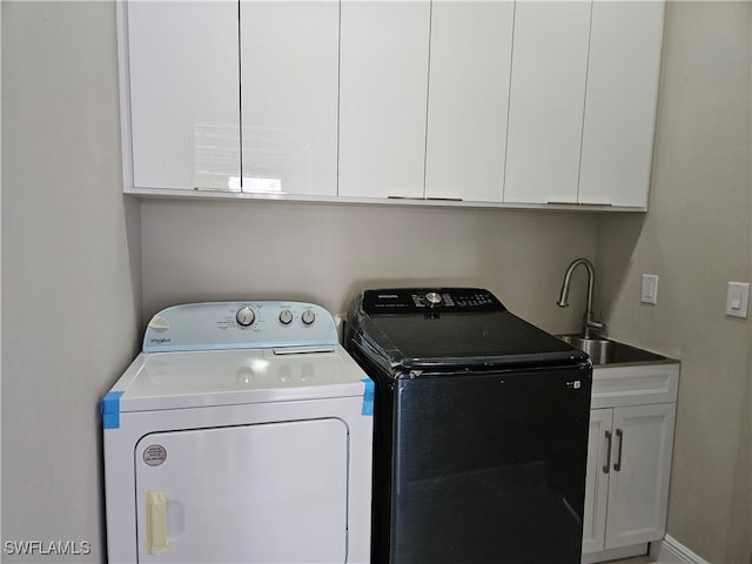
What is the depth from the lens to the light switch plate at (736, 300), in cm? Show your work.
Edge pixels: (738, 281), (735, 317)
Real span across the view ≈ 13.2 cm
Span in pixels = √((738 − 735)² + (317 − 281)²) = 36 px
Focal length ≈ 490 px
Distance = focal length × real span ÷ span in pixels = 490 × 13.2 ÷ 36 = 179.7 cm
